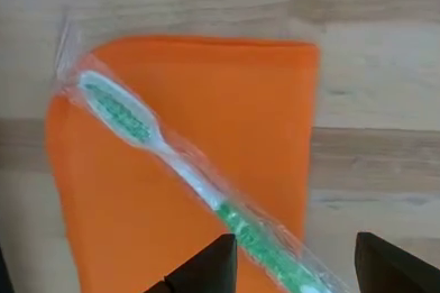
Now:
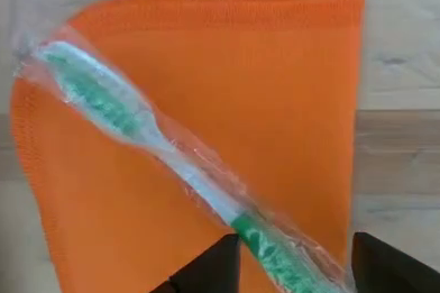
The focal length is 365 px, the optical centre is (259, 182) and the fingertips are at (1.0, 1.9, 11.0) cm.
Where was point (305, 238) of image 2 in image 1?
[271, 218]
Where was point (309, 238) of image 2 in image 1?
[273, 219]
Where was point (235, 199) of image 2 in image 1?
[219, 190]
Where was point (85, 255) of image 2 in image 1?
[96, 232]
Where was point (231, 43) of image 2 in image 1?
[220, 75]
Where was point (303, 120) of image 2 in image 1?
[272, 133]
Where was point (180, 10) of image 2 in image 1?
[183, 49]
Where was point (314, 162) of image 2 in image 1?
[280, 164]
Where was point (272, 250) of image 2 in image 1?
[246, 230]
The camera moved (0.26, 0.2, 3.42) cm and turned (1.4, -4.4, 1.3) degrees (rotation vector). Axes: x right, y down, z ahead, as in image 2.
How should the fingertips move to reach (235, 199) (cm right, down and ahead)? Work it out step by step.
In image 1: (219, 190)
Lens distortion: small
With the camera's turn undone = (219, 190) rotated by (-1.4, 4.4, -1.3) degrees = (247, 199)
Disparity in x = 247 − 235 = 12 px
Pixels from centre = 247 − 259 = -12 px
Depth = (focal length × move right − pixels from centre × move ahead) / disparity = (365 × 0.26 − (-12) × 3.42) / 12 = (94.9 − (-41.04)) / 12 = 135.94 / 12 = 11.3 cm
Right of the camera = (x − centre x) × depth / focal length = (235 − 259) × 11.3 / 365 = -0.7 cm
Down from the camera = (y − centre y) × depth / focal length = (199 − 182) × 11.3 / 365 = 0.5 cm
From the fingertips = (right, down, depth) − fingertips = (-0.7, 0.5, 11.3) − (1.0, 1.9, 11.0) = (-1.7, -1.4, 0.3) cm
Between the fingers? maybe
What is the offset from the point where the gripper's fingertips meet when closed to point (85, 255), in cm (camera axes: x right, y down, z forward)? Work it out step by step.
In image 1: (96, 232)
Lens distortion: small
With the camera's turn undone = (96, 232) rotated by (-1.4, 4.4, -1.3) degrees = (129, 243)
Disparity in x = 129 − 85 = 44 px
Pixels from centre = 129 − 259 = -130 px
Depth = (focal length × move right − pixels from centre × move ahead) / disparity = (365 × 0.26 − (-130) × 3.42) / 44 = (94.9 − (-444.6)) / 44 = 539.5 / 44 = 12.3 cm
Right of the camera = (x − centre x) × depth / focal length = (85 − 259) × 12.3 / 365 = -5.9 cm
Down from the camera = (y − centre y) × depth / focal length = (255 − 182) × 12.3 / 365 = 2.5 cm
From the fingertips = (right, down, depth) − fingertips = (-5.9, 2.5, 12.3) − (1.0, 1.9, 11.0) = (-6.9, 0.6, 1.3) cm
Between the fingers? no
